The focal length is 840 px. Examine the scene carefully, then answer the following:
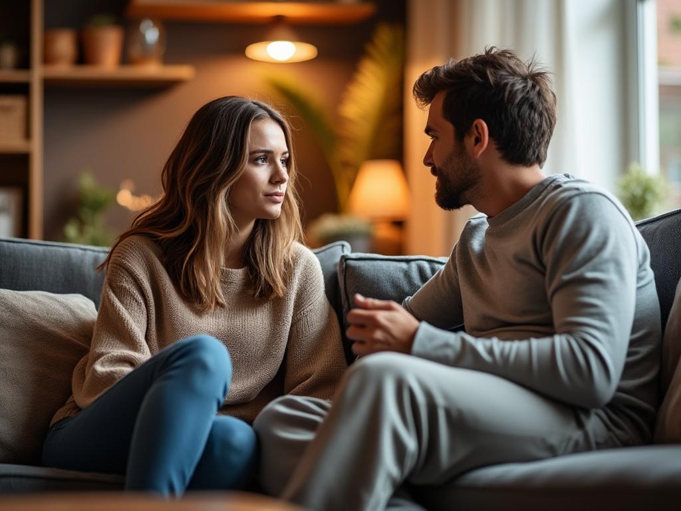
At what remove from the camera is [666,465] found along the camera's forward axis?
1.27 m

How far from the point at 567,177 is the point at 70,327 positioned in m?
1.20

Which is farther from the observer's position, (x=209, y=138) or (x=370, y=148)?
(x=370, y=148)

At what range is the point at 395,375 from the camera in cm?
139

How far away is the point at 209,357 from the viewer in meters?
1.57

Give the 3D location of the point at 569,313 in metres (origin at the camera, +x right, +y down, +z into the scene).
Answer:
(0.40, 0.10, 1.46)

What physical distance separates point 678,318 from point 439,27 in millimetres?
3074

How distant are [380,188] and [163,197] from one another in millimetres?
2604

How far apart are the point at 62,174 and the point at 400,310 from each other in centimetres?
359

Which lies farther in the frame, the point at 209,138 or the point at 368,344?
the point at 209,138

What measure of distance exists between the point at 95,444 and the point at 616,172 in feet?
9.11

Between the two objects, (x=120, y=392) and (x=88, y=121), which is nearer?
(x=120, y=392)

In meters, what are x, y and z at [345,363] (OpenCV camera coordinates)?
(0.01, 0.26, 2.02)

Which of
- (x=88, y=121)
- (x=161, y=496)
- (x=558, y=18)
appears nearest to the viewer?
(x=161, y=496)

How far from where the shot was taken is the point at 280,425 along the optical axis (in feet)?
5.43

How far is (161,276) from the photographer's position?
1955mm

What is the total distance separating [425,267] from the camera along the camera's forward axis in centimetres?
220

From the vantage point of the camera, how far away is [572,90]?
3.58m

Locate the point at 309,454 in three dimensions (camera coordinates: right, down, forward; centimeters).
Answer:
(-5, 32, 136)

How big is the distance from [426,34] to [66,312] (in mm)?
3047

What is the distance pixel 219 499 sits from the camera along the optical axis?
923 mm

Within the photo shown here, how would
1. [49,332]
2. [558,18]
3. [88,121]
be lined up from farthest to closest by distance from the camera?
[88,121] > [558,18] > [49,332]

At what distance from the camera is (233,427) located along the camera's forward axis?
5.36 feet
